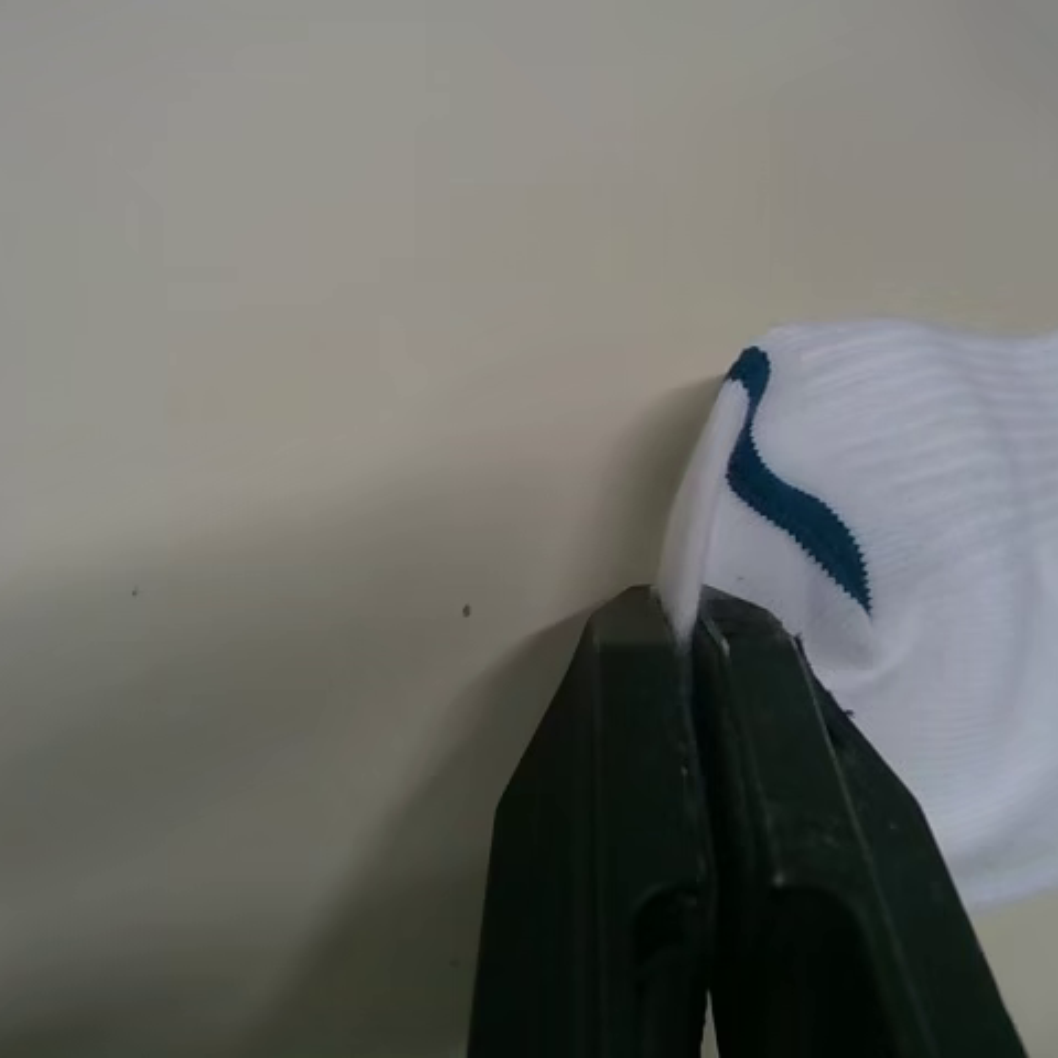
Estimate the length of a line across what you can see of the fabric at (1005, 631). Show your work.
True span ≈ 7.9 cm
Edge pixels: (959, 334), (1045, 887)
Span in the image = √((1045 - 959)² + (887 - 334)²) = 560 px
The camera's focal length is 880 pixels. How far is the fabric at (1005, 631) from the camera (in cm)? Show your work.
Depth = focal length × true span / span in the image = 880 × 7.9 / 560 = 12.4 cm
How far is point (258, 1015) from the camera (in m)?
0.08
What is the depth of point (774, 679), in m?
0.07
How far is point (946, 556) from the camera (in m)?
0.12
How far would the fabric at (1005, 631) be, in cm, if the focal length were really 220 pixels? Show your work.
Depth = focal length × true span / span in the image = 220 × 7.9 / 560 = 3.1 cm
